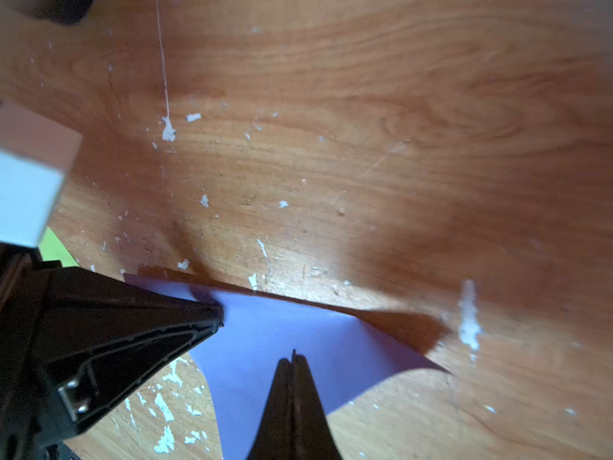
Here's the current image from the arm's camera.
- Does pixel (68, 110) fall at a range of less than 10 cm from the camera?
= no
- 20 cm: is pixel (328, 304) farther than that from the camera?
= no
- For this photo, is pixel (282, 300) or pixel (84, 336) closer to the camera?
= pixel (84, 336)
